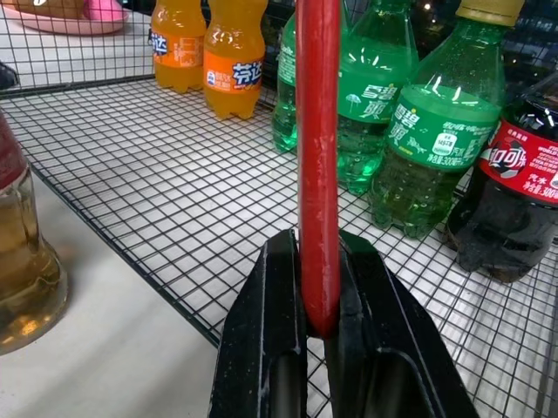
From this vantage point, how far off is the surface at [124, 259]?
(1) 20 cm
(2) 14 cm
Answer: (1)
Report the depth value at the surface at [418, 162].
(1) 7 cm
(2) 22 cm
(3) 13 cm
Answer: (2)
what depth is the surface at [212, 168] at
(1) 55 cm
(2) 103 cm
(3) 29 cm
(4) 15 cm
Answer: (3)
depth from camera for the surface at [50, 285]
(1) 16 cm
(2) 10 cm
Answer: (1)
Which is at a greater distance from the camera, the surface at [34, 361] or the surface at [334, 195]?
(1) the surface at [334, 195]
(2) the surface at [34, 361]
Answer: (2)
If you stretched a string from the surface at [212, 168] straight to the surface at [418, 162], how long would it be?
(1) 16 cm
(2) 8 cm
Answer: (1)
Give me the range from the camera to the surface at [292, 258].
(1) 51 cm
(2) 27 cm
(3) 8 cm
(4) 14 cm
Answer: (3)
